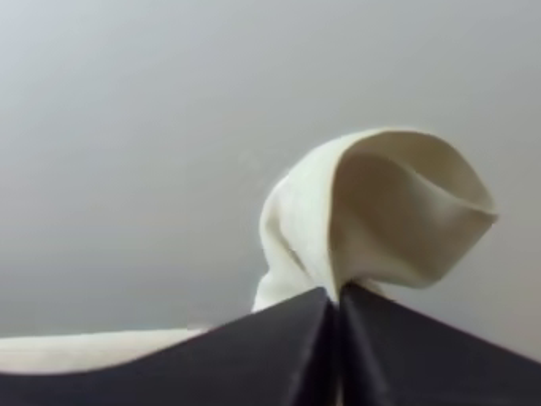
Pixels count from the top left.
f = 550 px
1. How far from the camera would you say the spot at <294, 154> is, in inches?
25.0 inches, roughly.
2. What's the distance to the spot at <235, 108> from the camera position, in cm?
Maybe 62.3 centimeters.
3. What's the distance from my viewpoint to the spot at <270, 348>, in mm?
68 millimeters from the camera.
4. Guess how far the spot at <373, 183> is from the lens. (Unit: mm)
127 millimeters from the camera.
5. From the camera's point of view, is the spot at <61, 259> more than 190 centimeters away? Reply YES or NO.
NO
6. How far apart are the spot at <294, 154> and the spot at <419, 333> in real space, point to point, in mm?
They're about 569 millimeters apart.
